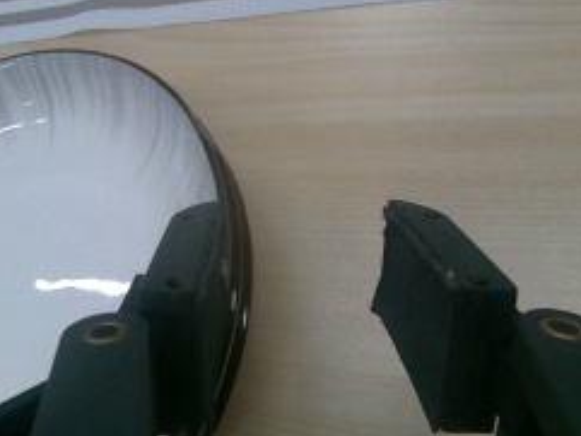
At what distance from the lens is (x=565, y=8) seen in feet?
0.654

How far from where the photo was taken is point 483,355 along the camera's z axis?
0.237 ft

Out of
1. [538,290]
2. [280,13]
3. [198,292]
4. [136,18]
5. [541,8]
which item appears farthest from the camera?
[136,18]

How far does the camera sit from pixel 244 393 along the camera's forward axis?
163 millimetres

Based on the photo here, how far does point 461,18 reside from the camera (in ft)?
0.687

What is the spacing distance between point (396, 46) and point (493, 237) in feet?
0.291

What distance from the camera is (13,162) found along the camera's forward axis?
20.1cm

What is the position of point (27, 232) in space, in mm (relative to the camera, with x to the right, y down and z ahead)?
(-100, 6, 194)

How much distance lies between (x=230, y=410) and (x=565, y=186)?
0.125m

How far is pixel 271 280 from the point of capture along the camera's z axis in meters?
0.178

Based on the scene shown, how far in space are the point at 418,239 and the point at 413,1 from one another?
6.57 inches

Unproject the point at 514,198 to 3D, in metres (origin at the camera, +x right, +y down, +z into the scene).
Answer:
(0.071, -0.006, 0.171)

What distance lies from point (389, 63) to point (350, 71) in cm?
1.5

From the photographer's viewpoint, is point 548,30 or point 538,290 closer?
point 538,290

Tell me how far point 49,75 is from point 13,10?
14.6cm

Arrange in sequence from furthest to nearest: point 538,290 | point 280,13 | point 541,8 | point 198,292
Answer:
1. point 280,13
2. point 541,8
3. point 538,290
4. point 198,292

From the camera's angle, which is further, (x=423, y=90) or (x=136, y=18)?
(x=136, y=18)

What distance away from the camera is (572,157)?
17.3 centimetres

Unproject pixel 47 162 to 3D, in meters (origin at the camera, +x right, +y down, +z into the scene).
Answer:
(-0.096, -0.022, 0.199)

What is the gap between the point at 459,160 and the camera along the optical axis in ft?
0.597

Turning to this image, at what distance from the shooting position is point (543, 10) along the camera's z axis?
0.202m
